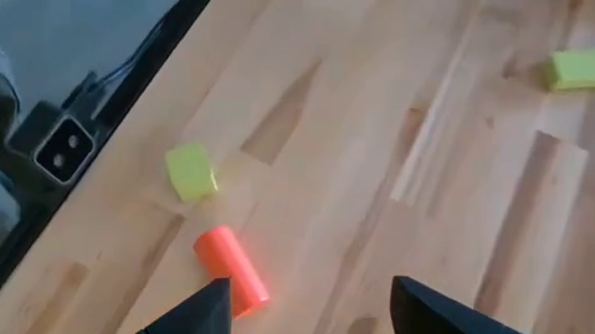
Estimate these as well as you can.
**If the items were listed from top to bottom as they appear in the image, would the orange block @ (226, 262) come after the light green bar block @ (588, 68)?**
Yes.

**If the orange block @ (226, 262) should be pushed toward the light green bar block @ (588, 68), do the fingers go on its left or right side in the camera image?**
Left.

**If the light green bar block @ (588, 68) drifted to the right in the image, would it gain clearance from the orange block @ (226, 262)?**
Yes.

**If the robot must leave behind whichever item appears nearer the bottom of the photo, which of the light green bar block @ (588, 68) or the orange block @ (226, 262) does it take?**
The light green bar block.

